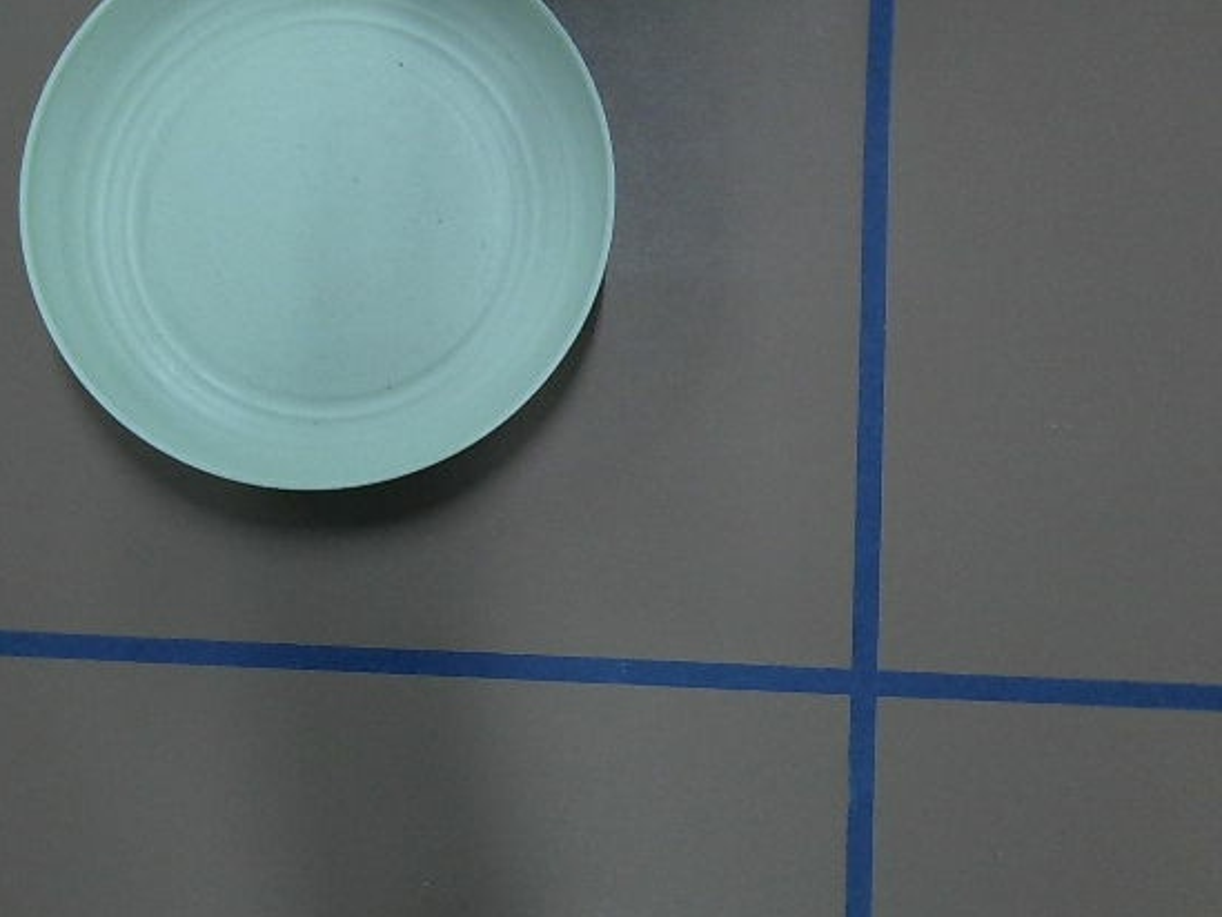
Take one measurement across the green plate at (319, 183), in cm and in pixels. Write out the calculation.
Actual size ≈ 23.0 cm
Opposite edges: (21, 225), (611, 225)
Size in the image = 611 - 21 = 590 px
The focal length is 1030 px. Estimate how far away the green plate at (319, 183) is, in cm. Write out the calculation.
Depth = focal length * actual size / size in the image = 1030 * 23.0 / 590 = 40.2 cm
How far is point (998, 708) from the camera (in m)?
0.404
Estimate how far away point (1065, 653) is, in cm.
40.5
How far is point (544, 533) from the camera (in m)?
0.413
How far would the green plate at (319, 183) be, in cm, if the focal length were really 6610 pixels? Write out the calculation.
Depth = focal length * actual size / size in the image = 6610 * 23.0 / 590 = 257.7 cm
